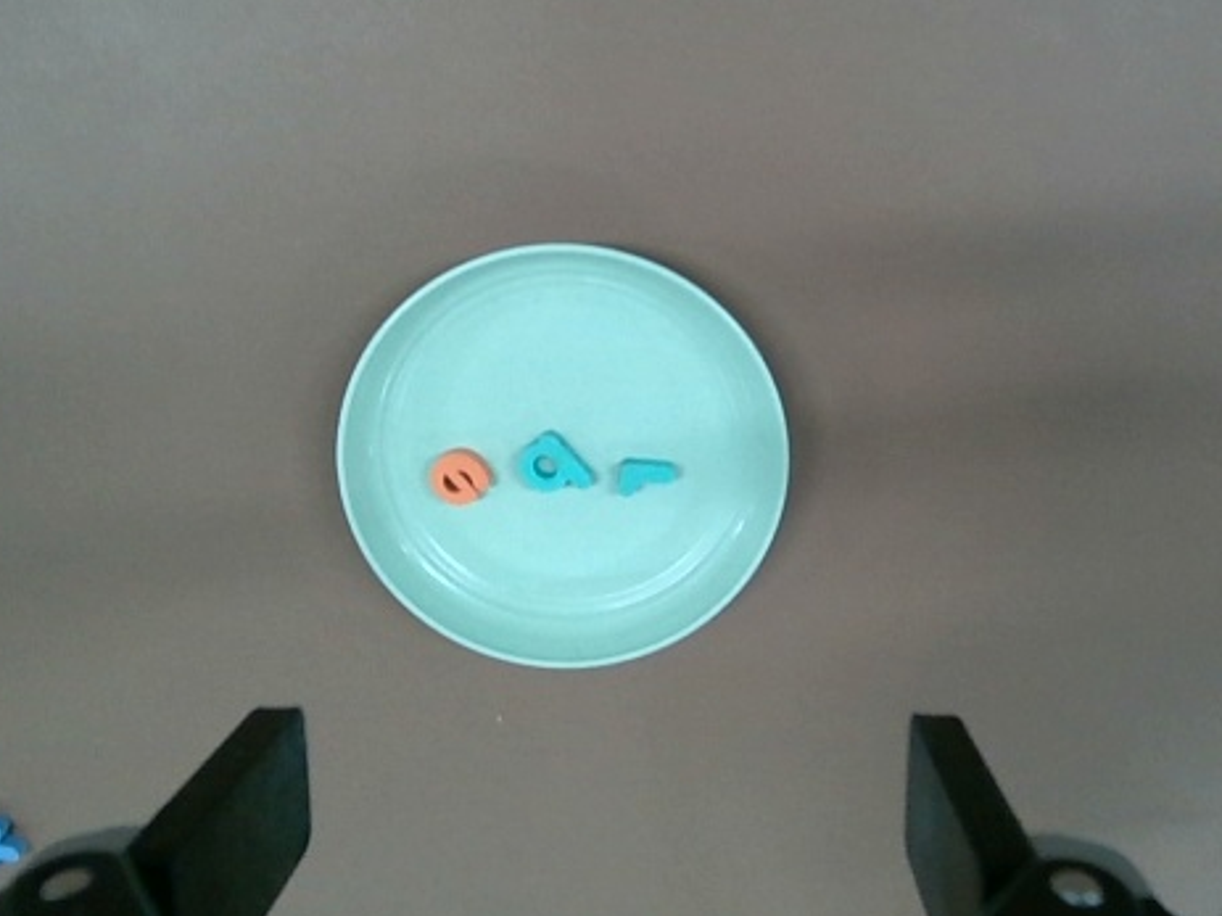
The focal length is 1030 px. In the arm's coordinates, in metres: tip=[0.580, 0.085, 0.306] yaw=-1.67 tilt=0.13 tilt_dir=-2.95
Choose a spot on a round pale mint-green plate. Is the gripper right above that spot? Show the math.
Round pale mint-green plate: at (592, 347)
Spot straight below the gripper: (628, 342)
Gap right in the image ≈ -0.017 m
Gap up in the image ≈ -0.002 m
Image right, in the arm's axes = (cos(yaw), sin(yaw)) = (cos(-1.67), sin(-1.67)) = (-0.099, -0.995)
Image up, in the arm's axes = (-sin(yaw), cos(yaw)) = (0.995, -0.099)
Move = gap right × image right + gap up × image up = -0.017 × (-0.099, -0.995) + (-0.002) × (0.995, -0.099) = (0.000, 0.017) m
New position = tip + move = (0.580, 0.085) + (0.000, 0.017) = (0.580, 0.102) m
Distance to move = √(0.000² + 0.017²) = 0.017 m
Lined up (within 0.02 m)? 0.017 < 0.02, so yes
